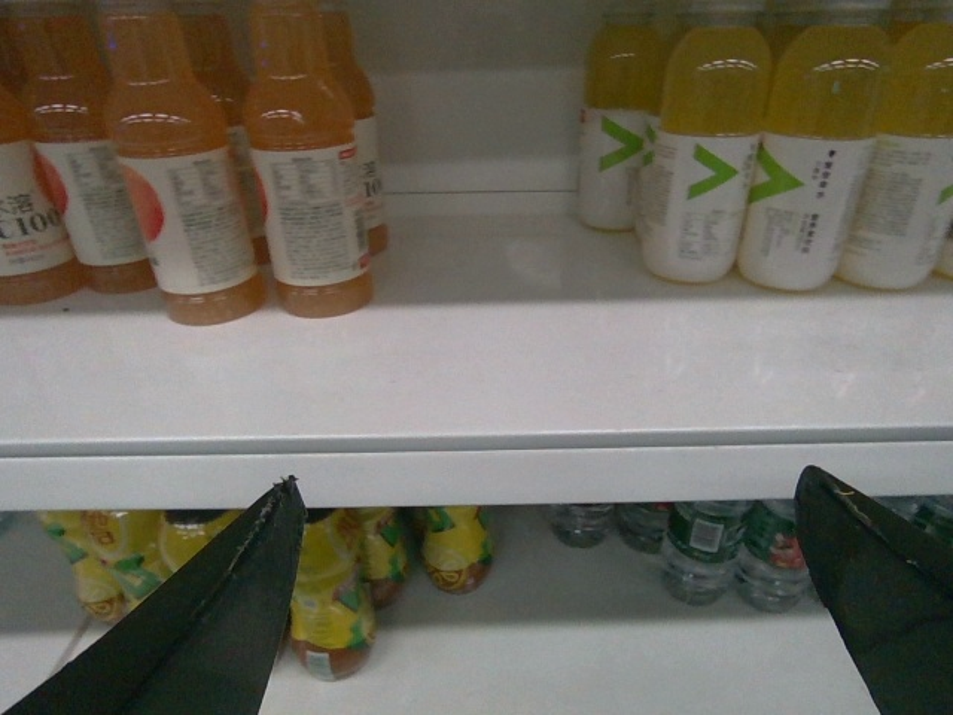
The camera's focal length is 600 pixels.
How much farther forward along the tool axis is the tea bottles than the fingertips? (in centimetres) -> 28.7
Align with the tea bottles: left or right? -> left
